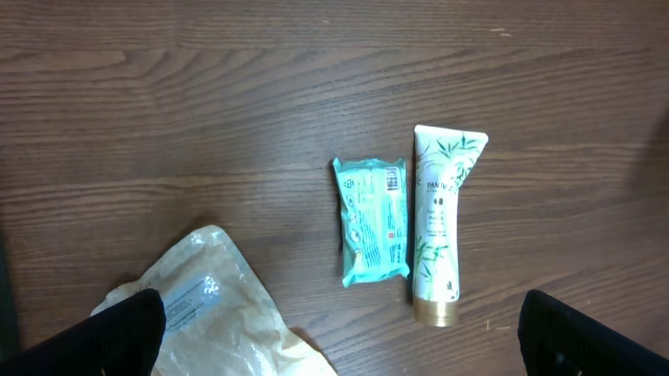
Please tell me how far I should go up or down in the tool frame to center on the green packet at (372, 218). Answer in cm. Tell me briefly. Go 10.9 cm down.
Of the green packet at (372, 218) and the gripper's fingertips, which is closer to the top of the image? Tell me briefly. The green packet at (372, 218) is nearer the top of the image than the gripper's fingertips.
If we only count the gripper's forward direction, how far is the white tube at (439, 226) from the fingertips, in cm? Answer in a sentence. Looking down the gripper's axis, the fingertips are behind the white tube at (439, 226) by 22.4 cm.
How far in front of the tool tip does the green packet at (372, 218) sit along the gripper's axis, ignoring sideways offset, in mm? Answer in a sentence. Moving straight along its axis, the tool tip reaches the level of the green packet at (372, 218) after 230 mm.
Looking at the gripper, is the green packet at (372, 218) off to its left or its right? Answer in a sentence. Relative to the end effector, the green packet at (372, 218) falls on the right.
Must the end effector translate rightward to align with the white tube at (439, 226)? yes
